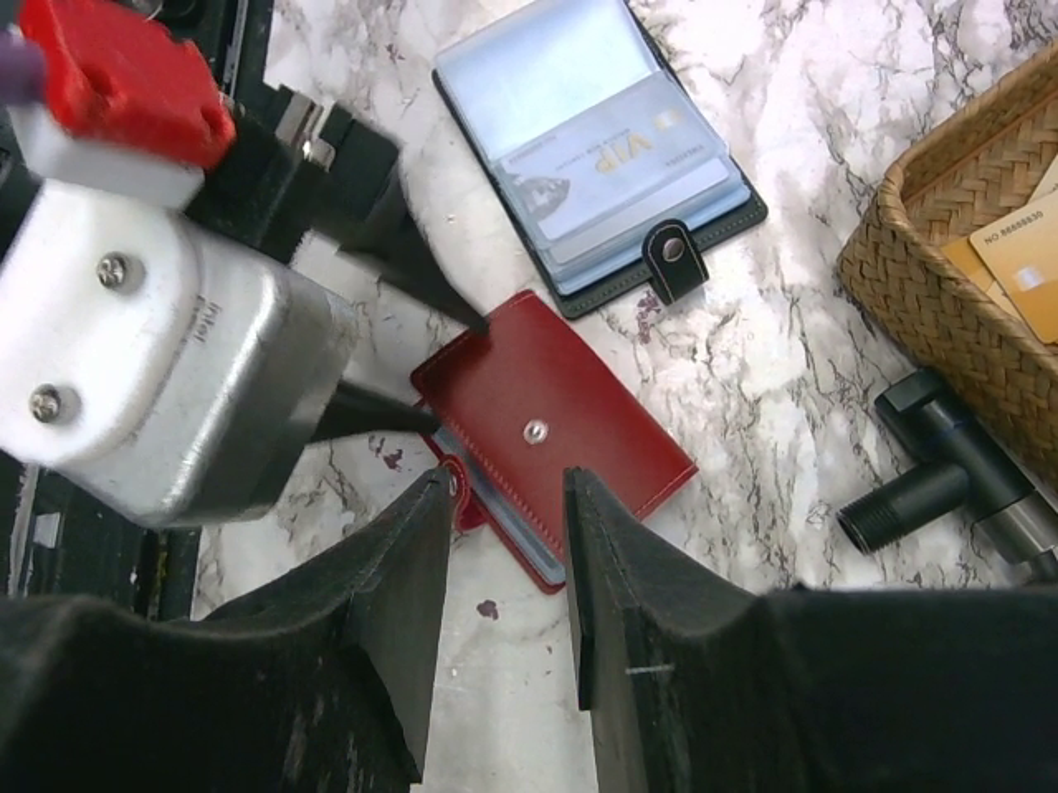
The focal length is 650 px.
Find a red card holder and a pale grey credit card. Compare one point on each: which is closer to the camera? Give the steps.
Red card holder: pixel (526, 403), depth ~ 25.5 cm
Pale grey credit card: pixel (637, 141), depth ~ 29.6 cm
Compare the depths: 25.5 < 29.6
Answer: red card holder
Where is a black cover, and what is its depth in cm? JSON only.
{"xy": [579, 304], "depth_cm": 29.3}
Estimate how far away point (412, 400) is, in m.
0.300
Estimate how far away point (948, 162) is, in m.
0.262
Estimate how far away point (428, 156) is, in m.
0.330
